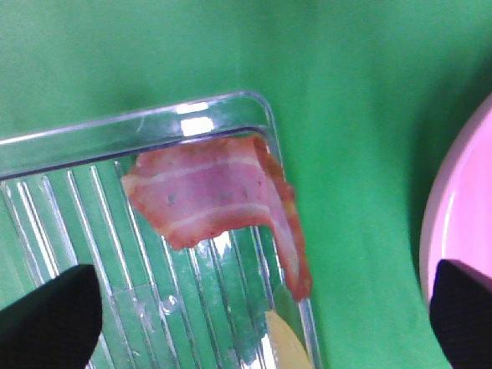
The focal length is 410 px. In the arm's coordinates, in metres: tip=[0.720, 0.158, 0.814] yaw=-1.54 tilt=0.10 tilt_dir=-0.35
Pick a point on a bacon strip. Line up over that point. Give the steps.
Bacon strip: pixel (196, 192)
Going straight down, the gripper lands at: (257, 209)
Error right in the picture ≈ -0.028 m
Error up in the picture ≈ 0.007 m
Picture right, in the arm's axes = (cos(yaw), sin(yaw)) = (cos(-1.54), sin(-1.54)) = (0.031, -1.000)
Picture up, in the arm's axes = (-sin(yaw), cos(yaw)) = (1.000, 0.031)
Move = error right × picture right + error up × picture up = -0.028 × (0.031, -1.000) + 0.007 × (1.000, 0.031) = (0.006, 0.028) m
Target = tip + move = (0.720, 0.158) + (0.006, 0.028) = (0.726, 0.186) m
Distance to move = √(0.006² + 0.028²) = 0.029 m
Already lined up (within 0.02 m)? 0.029 ≥ 0.02, so no
